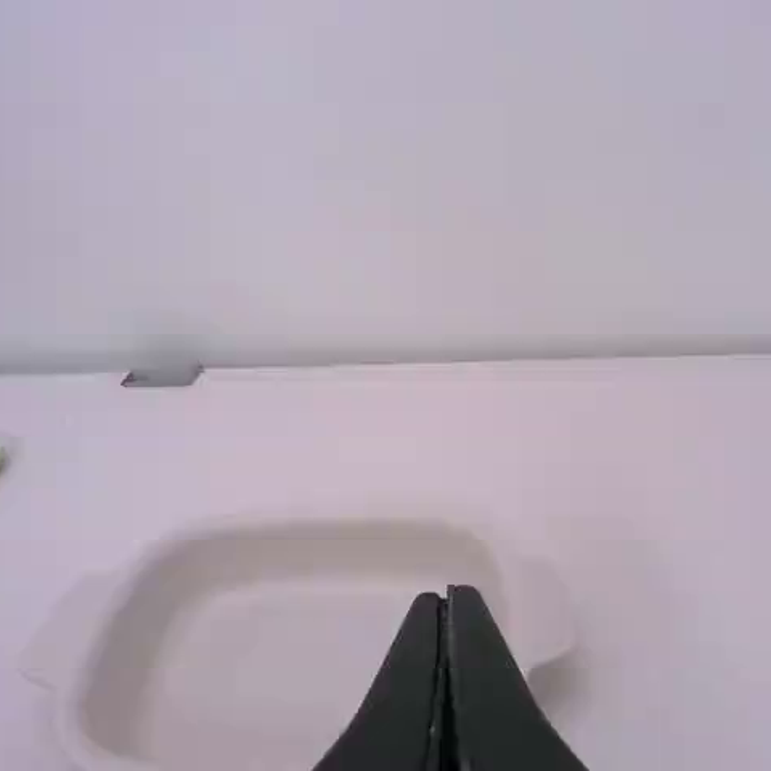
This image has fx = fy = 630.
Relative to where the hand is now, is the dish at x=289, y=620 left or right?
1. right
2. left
2.

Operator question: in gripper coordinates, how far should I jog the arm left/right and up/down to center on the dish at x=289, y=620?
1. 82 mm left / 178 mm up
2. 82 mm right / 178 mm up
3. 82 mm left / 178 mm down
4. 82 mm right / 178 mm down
3.

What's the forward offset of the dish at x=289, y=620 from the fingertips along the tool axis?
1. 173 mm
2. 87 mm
1.

